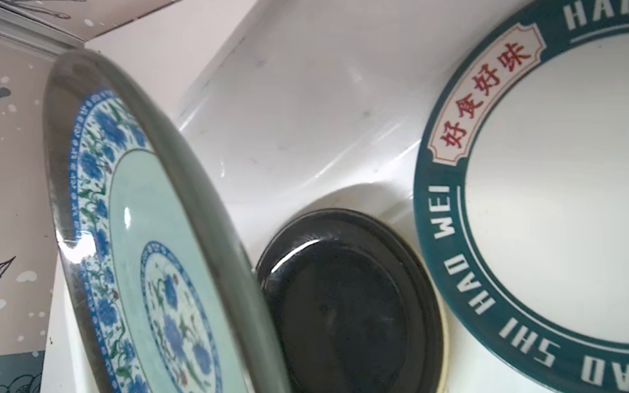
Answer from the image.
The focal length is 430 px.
z offset the black plate at (346, 327) from the teal patterned plate at (159, 308)	156 millimeters
the point at (566, 27) z distance from camera	219 millimeters
the point at (291, 92) range from camera	221 millimeters
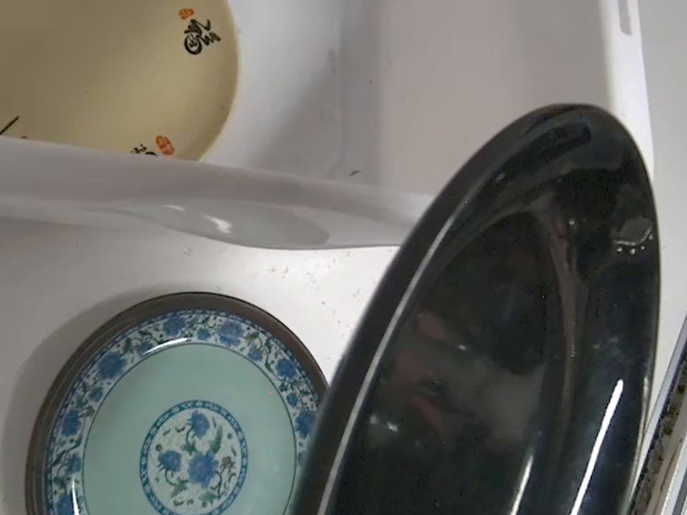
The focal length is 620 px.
the cream-yellow plate at (78, 24) z distance from camera	305 millimeters
the teal patterned plate at (181, 472) range from camera	301 millimeters
